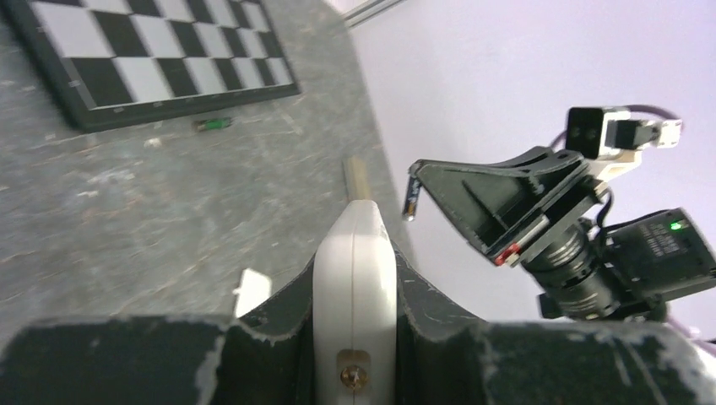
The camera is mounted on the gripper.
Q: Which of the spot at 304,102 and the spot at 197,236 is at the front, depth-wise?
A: spot at 197,236
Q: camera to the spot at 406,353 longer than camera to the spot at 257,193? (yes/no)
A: no
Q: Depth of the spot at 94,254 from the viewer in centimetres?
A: 24.0
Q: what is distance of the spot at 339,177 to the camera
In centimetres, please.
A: 59.6
